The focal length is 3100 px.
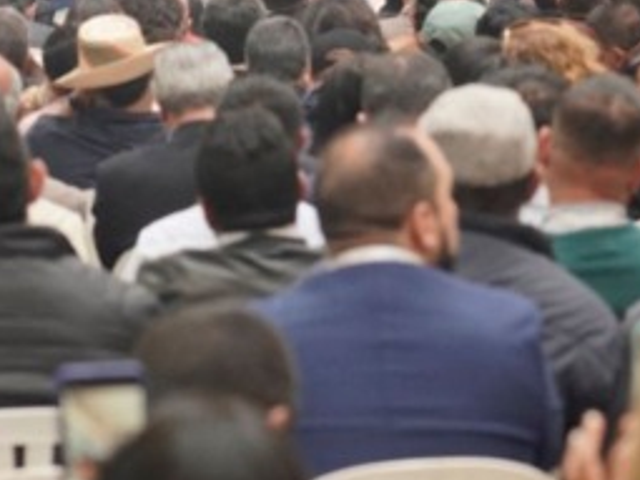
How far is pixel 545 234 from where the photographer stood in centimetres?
580

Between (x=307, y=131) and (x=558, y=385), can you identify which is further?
(x=307, y=131)

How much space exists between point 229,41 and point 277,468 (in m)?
7.22

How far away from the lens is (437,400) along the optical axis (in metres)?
4.71

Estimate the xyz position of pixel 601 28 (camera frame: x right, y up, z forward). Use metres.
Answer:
(0.85, 0.63, 9.31)

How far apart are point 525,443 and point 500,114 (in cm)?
104

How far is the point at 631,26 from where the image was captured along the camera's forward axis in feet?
30.5

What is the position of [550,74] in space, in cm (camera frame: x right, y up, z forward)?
(55, 40, 738)

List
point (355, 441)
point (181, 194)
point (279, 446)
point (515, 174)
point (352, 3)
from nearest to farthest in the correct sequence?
point (279, 446) < point (355, 441) < point (515, 174) < point (181, 194) < point (352, 3)

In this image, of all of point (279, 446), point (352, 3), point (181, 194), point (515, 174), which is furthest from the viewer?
point (352, 3)

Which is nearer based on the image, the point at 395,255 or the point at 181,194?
the point at 395,255

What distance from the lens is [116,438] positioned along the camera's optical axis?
2716 millimetres

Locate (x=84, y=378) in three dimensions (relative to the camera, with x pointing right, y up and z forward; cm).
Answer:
(-21, -12, 278)

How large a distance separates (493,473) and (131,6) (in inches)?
215

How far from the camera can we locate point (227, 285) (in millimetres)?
5447

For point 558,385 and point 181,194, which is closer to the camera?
point 558,385

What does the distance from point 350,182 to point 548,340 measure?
0.54 meters

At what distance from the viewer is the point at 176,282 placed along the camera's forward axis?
5483mm

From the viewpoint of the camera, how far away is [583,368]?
519 centimetres

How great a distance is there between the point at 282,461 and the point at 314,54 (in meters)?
7.02

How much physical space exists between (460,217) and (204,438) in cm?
329

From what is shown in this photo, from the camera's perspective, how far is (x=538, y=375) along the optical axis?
484 cm

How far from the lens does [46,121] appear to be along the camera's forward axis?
821cm
